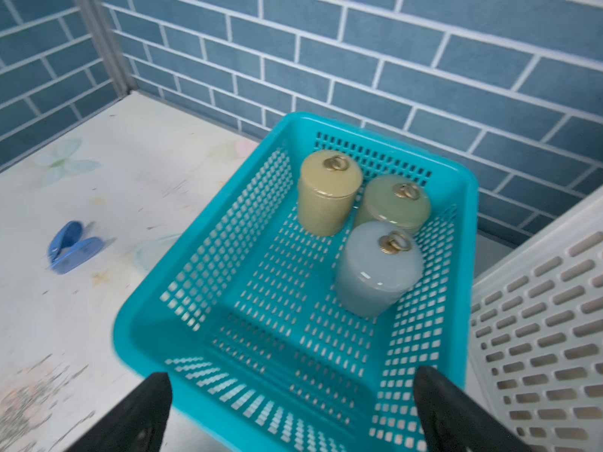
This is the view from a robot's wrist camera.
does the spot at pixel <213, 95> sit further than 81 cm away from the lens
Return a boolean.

false

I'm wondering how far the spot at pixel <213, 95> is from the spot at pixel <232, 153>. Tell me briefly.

Just about 13.6 cm.

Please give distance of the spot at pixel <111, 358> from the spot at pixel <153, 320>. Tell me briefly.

Roughly 11.3 cm in a straight line.

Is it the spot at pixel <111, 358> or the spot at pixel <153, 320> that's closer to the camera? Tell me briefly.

Going with the spot at pixel <153, 320>.

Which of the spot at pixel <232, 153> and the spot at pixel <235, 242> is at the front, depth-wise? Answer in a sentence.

The nearer one is the spot at pixel <235, 242>.

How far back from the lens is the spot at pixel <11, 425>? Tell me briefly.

Estimated at 22.2 cm.

